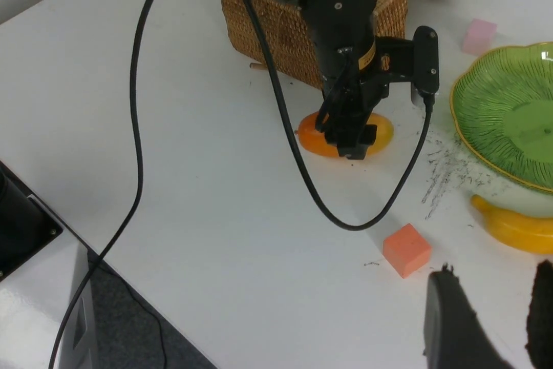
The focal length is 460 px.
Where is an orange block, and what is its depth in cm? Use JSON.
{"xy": [406, 247], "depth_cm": 47.6}
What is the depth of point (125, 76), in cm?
73.7
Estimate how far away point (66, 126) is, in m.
0.684
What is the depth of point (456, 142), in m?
0.596
